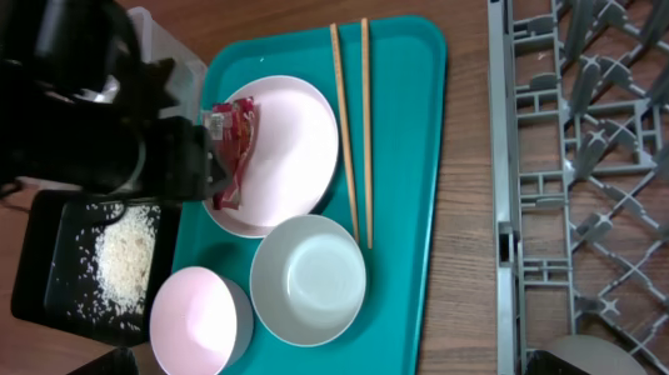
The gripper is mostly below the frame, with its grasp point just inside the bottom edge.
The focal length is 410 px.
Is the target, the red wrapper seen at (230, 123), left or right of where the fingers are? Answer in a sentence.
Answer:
In this image, the red wrapper seen at (230, 123) sits on the gripper's left.
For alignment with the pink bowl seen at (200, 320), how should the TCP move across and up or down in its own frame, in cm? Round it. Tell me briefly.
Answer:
Shift 15 cm to the left and 23 cm down.
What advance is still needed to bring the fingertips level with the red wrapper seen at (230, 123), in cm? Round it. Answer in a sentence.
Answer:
The axial distance from the jaws to the red wrapper seen at (230, 123) is 41 cm.
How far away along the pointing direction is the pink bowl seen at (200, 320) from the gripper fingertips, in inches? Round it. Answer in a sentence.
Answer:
The along-axis distance from the fingertips to the pink bowl seen at (200, 320) works out to 12 in.
